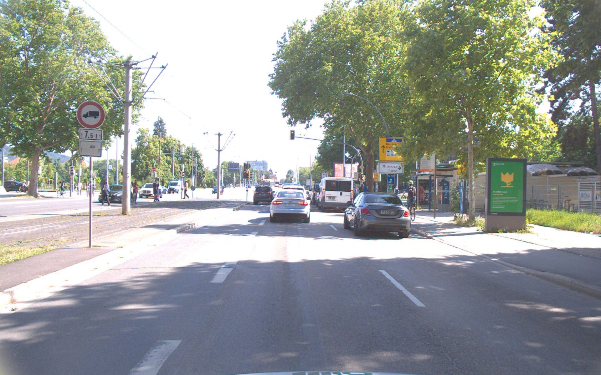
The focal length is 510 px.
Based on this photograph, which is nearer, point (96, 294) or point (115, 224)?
point (96, 294)

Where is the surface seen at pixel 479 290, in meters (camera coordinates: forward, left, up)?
(8.01, -2.76, -1.60)

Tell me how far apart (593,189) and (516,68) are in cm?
770

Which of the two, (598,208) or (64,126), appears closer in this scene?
(598,208)

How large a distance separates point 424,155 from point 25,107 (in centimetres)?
3926

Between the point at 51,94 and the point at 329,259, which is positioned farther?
the point at 51,94

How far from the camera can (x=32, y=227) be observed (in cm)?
1808

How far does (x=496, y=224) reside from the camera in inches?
701

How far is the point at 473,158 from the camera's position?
69.3 ft

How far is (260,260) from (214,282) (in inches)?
97.0

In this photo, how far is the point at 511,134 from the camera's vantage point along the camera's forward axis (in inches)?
819

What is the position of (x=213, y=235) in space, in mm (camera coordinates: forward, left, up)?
(16166, 2925, -1546)

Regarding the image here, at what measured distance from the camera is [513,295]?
25.0 ft

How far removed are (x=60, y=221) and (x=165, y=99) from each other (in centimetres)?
782

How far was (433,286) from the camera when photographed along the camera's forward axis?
823 cm

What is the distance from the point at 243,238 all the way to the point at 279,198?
7.13 meters

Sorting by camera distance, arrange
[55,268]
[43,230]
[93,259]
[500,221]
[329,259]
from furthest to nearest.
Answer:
[500,221] > [43,230] > [329,259] > [93,259] > [55,268]

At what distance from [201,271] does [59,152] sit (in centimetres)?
4502

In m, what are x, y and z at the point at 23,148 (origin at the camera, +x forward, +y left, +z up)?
(45.08, 25.10, 3.08)

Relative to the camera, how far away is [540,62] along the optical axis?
18.9 metres

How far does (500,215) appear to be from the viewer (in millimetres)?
17568

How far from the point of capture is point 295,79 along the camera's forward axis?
38552 mm

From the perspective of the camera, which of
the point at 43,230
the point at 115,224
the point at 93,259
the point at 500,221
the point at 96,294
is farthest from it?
the point at 115,224
